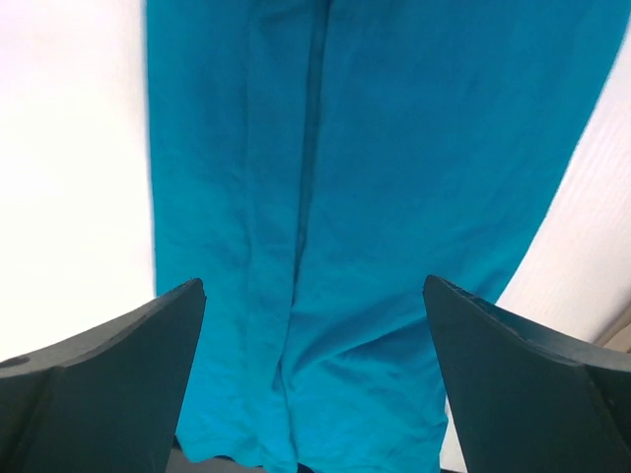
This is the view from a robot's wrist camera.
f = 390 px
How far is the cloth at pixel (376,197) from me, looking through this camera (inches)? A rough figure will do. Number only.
8
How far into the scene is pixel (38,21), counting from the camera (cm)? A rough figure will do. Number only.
18
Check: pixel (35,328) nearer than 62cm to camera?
yes
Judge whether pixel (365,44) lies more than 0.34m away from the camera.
no
